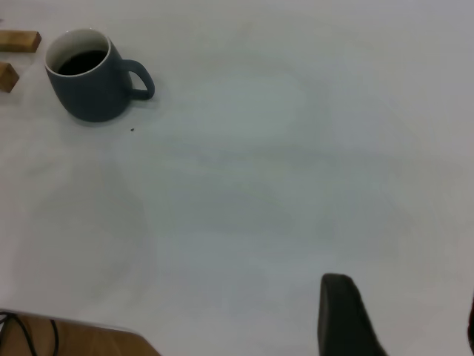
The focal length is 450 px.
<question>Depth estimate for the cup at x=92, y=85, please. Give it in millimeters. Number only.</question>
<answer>546</answer>
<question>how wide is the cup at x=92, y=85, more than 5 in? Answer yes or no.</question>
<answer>no</answer>
